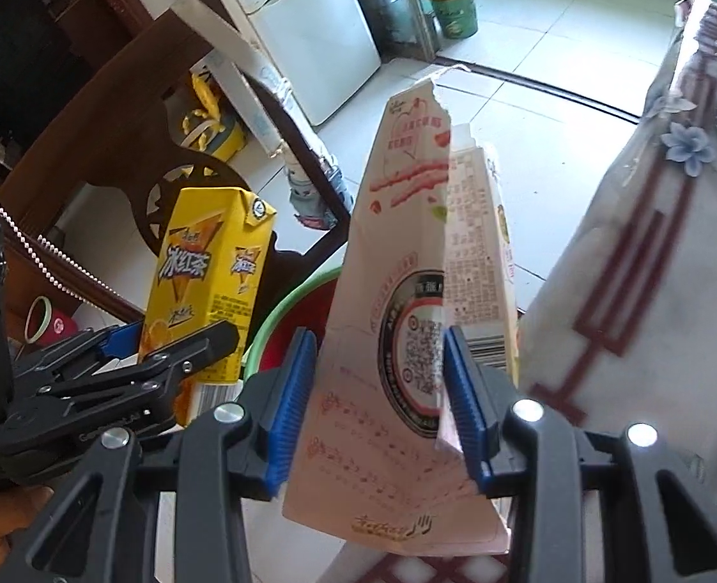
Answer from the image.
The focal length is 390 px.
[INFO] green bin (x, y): 452,4
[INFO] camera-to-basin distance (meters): 0.434
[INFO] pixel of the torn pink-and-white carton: 401,323
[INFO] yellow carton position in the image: 209,279
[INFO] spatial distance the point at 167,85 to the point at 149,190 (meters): 0.138
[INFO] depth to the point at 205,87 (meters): 1.513
